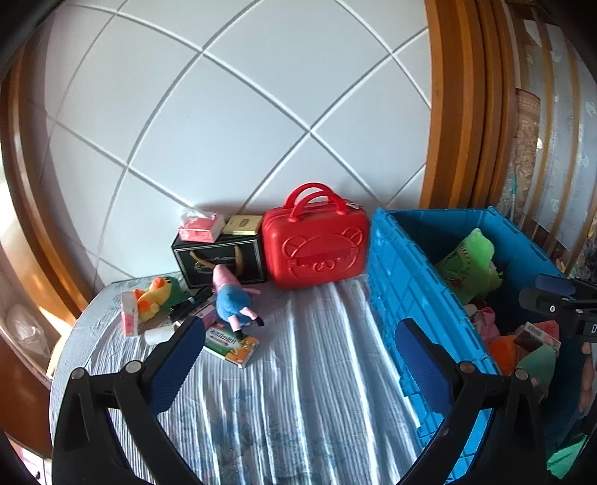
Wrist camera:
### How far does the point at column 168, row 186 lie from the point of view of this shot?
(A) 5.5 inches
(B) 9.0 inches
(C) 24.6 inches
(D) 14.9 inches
(C) 24.6 inches

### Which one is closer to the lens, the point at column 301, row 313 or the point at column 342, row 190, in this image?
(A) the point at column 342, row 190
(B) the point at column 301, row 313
(B) the point at column 301, row 313

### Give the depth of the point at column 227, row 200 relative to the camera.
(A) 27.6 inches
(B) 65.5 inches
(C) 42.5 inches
(A) 27.6 inches

